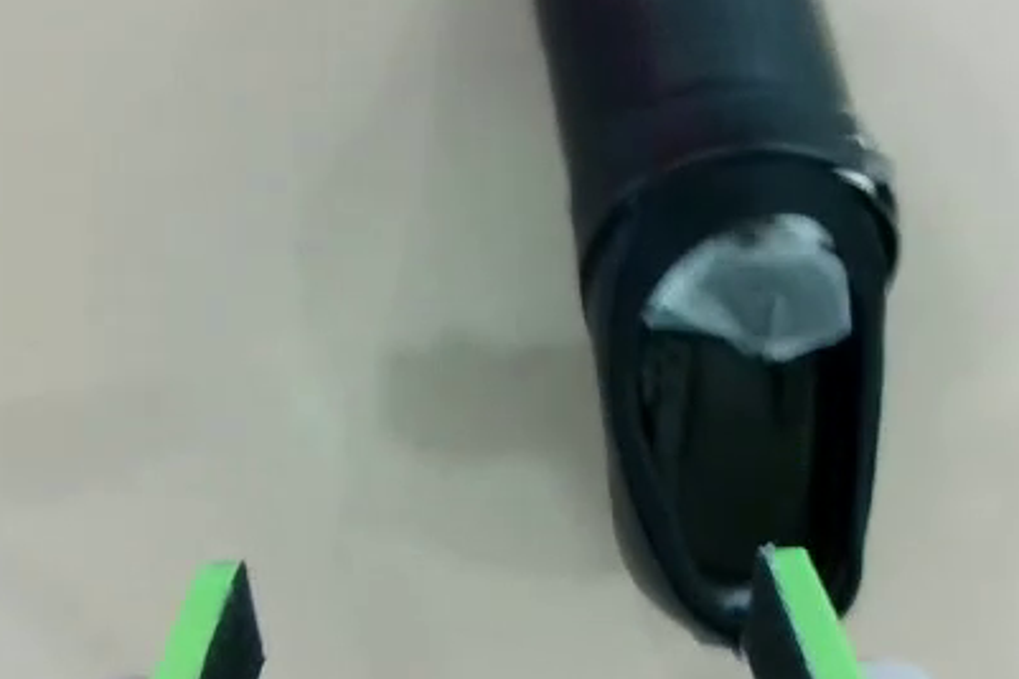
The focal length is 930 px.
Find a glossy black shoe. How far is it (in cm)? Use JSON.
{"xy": [730, 192], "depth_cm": 19.5}
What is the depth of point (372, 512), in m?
0.303
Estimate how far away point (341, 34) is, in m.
0.288
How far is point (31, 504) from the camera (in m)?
0.308
